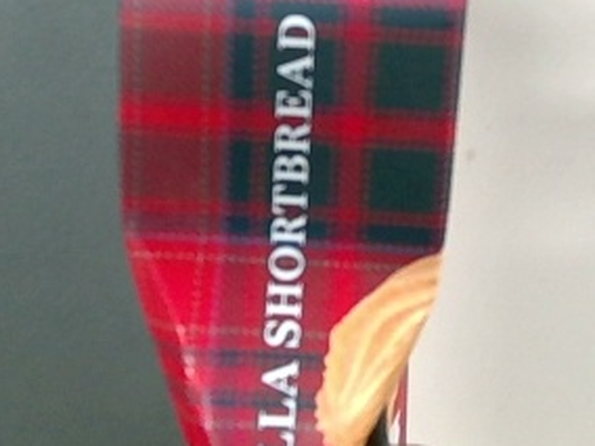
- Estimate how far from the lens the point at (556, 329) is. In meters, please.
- 0.327 m
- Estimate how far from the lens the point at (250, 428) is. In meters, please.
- 0.102 m
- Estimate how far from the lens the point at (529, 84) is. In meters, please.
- 0.303 m
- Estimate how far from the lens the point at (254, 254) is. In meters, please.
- 0.098 m
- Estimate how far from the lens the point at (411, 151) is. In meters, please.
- 0.095 m
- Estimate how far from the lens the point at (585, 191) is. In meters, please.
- 0.312 m
